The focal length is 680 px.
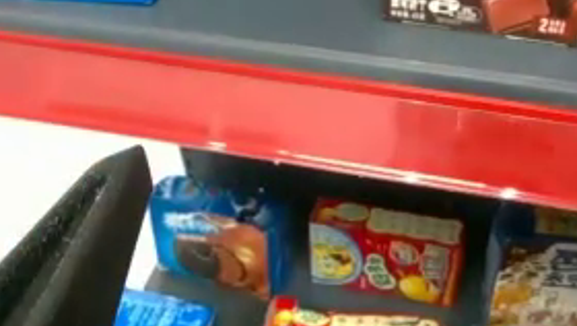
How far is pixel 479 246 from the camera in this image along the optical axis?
66.4 cm

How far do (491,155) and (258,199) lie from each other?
0.410 m

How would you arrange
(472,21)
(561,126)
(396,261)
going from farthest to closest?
1. (396,261)
2. (472,21)
3. (561,126)

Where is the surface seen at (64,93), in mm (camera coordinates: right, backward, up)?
(-100, -319, 31)

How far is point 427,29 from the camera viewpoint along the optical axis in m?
0.298

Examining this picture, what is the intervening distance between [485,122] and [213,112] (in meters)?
0.117

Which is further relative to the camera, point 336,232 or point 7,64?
point 336,232

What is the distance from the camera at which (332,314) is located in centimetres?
57.1

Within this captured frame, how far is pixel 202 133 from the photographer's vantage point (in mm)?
305

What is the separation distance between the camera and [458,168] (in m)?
0.274

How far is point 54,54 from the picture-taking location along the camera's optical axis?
31.6cm

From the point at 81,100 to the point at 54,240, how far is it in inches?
8.90

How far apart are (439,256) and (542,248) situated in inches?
4.46

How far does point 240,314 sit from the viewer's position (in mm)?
665

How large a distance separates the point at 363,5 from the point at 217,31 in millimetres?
69

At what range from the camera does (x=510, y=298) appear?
573 mm

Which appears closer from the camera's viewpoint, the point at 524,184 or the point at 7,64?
the point at 524,184

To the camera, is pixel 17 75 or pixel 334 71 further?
pixel 17 75

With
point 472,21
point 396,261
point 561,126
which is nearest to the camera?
point 561,126

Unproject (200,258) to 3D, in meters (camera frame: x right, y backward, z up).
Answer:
(-0.086, -0.687, -0.097)

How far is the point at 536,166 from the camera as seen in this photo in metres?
0.264

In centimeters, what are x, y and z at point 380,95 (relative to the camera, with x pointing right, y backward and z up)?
(3.8, -27.7, 2.7)

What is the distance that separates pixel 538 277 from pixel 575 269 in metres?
0.031
